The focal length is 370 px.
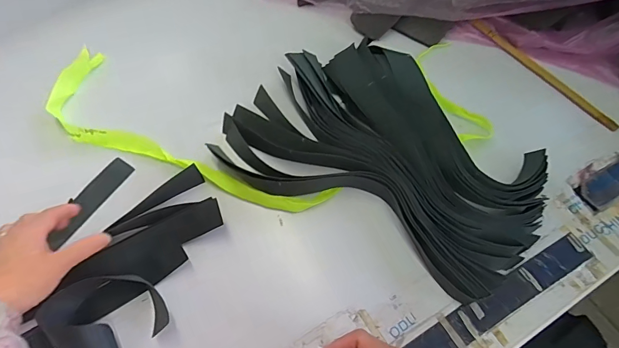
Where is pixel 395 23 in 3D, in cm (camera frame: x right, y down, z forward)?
(15.0, -26.0, 64.6)

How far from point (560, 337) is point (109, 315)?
3.065 ft

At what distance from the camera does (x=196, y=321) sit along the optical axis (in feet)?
1.552

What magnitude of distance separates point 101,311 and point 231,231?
188 mm

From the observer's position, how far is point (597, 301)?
1.154 metres

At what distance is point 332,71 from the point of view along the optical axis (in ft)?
1.973

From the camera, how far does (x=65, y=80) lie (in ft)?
1.985

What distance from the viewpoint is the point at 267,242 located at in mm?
515

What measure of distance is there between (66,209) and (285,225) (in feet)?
0.867

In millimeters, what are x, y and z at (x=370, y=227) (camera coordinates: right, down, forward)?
(83, 72, 507)

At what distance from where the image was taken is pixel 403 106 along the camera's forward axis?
0.522 m

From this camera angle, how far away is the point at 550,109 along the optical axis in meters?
0.676

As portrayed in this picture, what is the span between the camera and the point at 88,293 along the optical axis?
483mm

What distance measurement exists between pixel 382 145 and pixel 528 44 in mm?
371

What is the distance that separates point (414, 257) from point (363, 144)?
0.168 metres

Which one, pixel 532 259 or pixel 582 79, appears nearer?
pixel 532 259

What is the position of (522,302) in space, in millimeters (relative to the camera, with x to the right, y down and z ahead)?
(268, 161, 470)

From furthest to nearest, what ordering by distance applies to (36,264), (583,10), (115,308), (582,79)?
(582,79)
(583,10)
(115,308)
(36,264)

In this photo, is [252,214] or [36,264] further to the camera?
[252,214]

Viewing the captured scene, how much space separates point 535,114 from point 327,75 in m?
0.428

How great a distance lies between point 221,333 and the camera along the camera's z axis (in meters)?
0.467

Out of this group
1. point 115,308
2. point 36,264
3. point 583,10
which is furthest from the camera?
point 583,10

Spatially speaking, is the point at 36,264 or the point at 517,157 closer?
the point at 36,264
